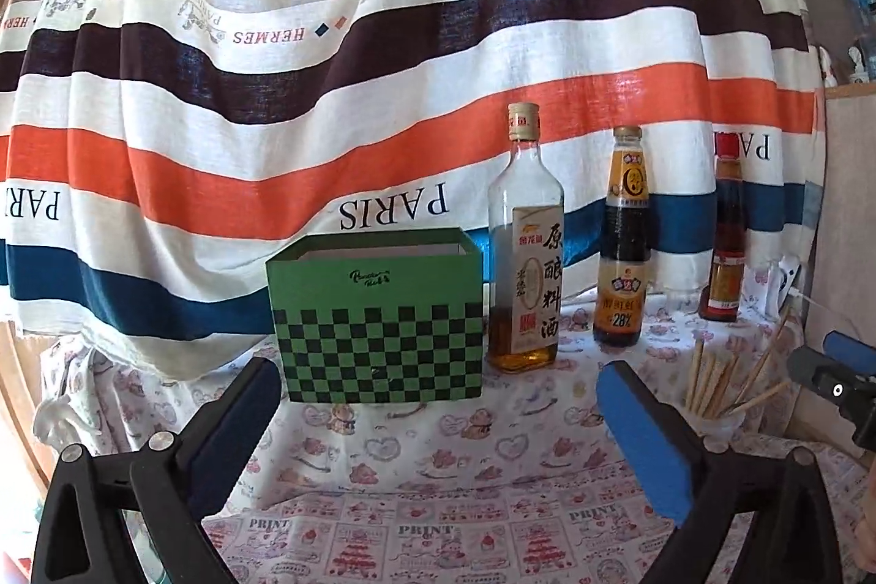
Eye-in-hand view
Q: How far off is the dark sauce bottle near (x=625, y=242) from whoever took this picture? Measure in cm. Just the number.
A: 36.5
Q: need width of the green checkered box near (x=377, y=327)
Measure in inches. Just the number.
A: 6.8
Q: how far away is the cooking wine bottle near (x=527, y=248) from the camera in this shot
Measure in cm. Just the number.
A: 32.8
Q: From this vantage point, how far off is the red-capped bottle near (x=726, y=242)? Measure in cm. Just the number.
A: 38.5
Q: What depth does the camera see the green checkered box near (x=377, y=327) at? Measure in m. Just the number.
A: 0.294
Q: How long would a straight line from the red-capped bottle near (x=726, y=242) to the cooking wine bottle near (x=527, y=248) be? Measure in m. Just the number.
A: 0.305
